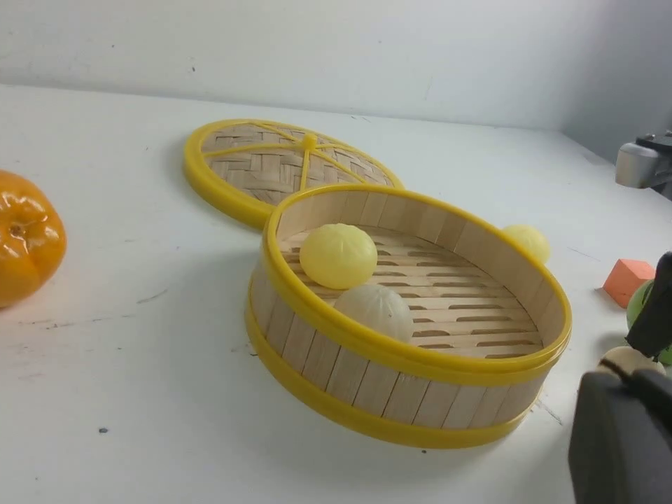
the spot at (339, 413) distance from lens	369mm
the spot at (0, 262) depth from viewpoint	348mm
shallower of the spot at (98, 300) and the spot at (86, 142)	The spot at (98, 300)
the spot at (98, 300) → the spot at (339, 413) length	168mm
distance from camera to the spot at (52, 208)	385mm
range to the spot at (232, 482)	321mm
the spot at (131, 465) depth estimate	314mm
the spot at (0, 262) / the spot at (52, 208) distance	49mm
